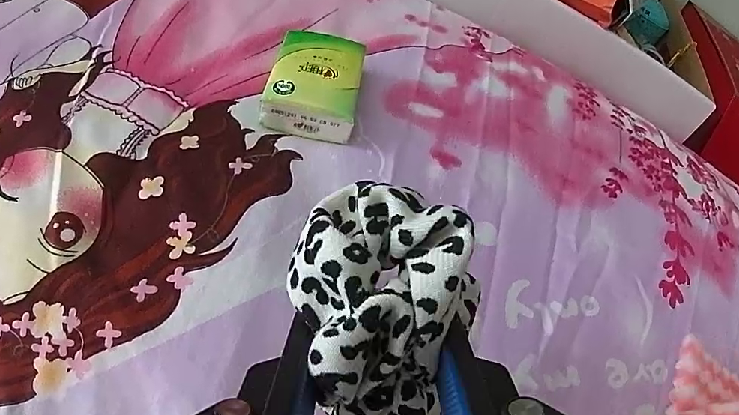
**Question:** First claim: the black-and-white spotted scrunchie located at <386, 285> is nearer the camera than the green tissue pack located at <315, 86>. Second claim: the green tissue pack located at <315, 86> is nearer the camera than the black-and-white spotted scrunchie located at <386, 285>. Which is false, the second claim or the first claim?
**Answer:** The second claim

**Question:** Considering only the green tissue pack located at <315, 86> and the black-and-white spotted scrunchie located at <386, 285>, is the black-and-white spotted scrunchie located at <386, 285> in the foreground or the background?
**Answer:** The foreground

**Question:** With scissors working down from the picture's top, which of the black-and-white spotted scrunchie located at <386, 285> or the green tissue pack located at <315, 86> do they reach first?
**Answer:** The green tissue pack

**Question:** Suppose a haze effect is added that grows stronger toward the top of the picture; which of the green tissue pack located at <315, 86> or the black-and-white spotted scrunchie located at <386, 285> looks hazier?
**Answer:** The green tissue pack

